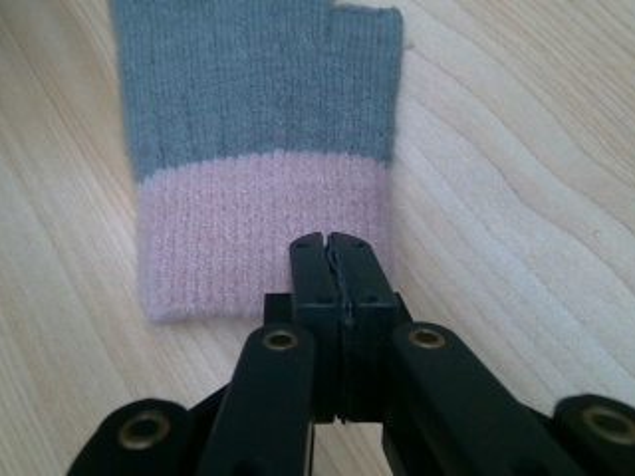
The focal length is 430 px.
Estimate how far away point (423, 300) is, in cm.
14.0
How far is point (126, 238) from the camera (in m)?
0.156
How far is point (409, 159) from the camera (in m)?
0.150
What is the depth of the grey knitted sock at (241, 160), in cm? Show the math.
Physical size ≈ 9.1 cm
Edges: (131, 160), (387, 160)
Apparent size = 387 - 131 = 256 px
Distance = focal length · physical size / apparent size = 430 · 9.1 / 256 = 15.3 cm
